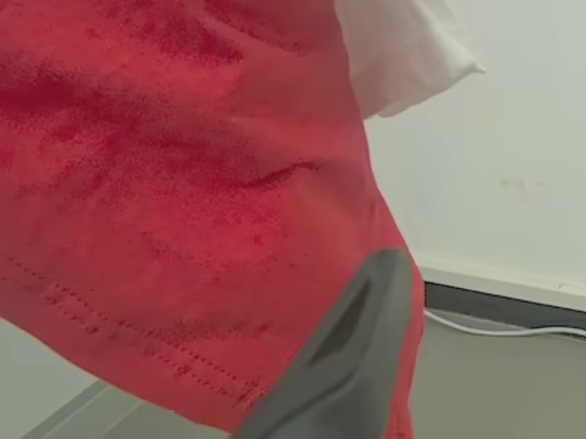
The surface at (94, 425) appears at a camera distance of 95.8 cm.
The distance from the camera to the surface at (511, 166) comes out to 79.6 cm.
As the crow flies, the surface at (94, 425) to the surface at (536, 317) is 54.1 cm.
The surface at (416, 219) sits 93.8 cm from the camera.
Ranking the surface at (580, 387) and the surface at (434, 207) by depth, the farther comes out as the surface at (434, 207).
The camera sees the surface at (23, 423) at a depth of 88.3 cm.
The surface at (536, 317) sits 88.0 cm from the camera.
